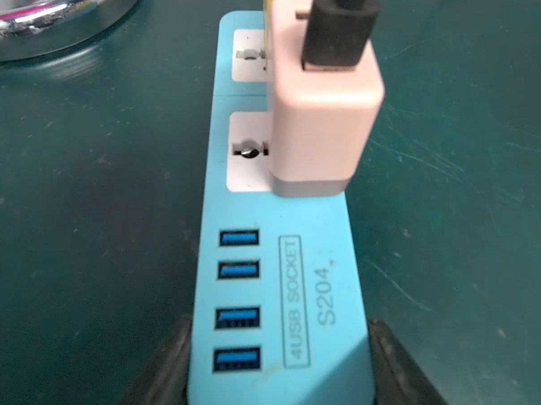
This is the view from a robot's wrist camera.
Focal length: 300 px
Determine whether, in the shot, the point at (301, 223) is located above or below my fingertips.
above
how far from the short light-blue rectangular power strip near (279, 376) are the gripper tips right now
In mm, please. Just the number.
22
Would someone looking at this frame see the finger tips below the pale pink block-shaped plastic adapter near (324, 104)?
yes
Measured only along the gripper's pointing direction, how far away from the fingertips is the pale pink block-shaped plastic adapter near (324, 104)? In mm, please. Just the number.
6
